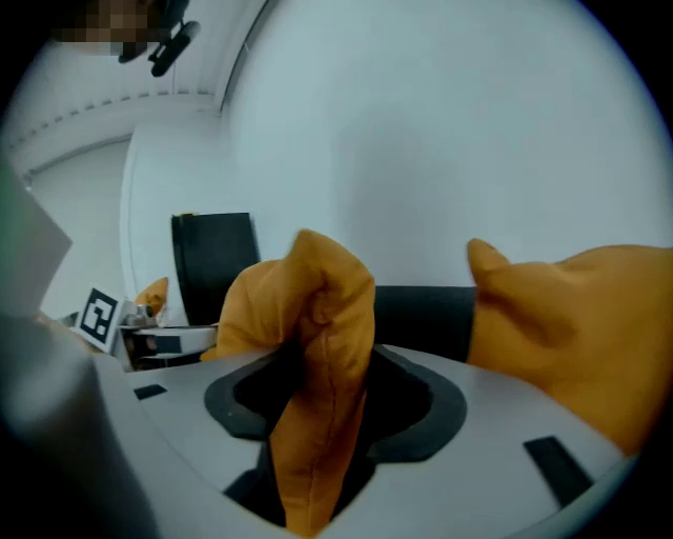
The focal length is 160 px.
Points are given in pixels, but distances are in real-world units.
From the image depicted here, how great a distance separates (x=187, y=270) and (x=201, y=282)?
0.085 metres

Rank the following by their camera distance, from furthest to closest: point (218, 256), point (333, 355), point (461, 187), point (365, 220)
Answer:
point (218, 256), point (365, 220), point (461, 187), point (333, 355)

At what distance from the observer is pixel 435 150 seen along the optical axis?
0.601ft

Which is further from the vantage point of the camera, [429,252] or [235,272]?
[235,272]

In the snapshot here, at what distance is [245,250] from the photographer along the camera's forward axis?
2.522ft

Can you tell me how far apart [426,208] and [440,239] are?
0.174 ft

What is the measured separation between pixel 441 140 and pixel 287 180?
43.5 cm

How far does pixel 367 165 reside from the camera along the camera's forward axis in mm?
273

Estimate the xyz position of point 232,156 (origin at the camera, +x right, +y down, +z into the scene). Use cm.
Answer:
(-74.8, -81.2, 91.3)

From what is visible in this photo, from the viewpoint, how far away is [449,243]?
0.702ft

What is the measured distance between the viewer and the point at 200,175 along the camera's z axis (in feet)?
3.829

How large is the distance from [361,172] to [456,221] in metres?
0.196

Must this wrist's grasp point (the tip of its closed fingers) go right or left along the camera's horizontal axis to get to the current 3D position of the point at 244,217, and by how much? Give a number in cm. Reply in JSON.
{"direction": "left", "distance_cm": 47.7}

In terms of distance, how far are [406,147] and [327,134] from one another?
19.9 centimetres

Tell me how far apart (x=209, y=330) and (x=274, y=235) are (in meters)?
0.520

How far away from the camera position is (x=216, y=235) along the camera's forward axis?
66.2cm

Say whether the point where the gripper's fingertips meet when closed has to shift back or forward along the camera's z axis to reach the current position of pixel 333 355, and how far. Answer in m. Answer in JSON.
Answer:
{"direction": "back", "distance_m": 0.028}

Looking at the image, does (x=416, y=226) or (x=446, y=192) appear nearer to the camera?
(x=446, y=192)

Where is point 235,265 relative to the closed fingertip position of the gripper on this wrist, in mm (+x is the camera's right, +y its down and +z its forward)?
(-493, -59, 617)

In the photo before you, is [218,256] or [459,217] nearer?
[459,217]

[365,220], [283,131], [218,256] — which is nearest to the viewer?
[365,220]

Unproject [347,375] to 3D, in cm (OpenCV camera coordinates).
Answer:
(0.7, 6.1, 8.0)

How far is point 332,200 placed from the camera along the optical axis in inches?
13.84

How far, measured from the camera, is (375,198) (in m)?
0.284

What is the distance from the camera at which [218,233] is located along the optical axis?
0.670 m

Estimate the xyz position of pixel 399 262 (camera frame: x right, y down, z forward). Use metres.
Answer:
(0.120, -0.008, 0.287)

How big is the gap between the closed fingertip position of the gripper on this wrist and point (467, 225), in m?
0.240
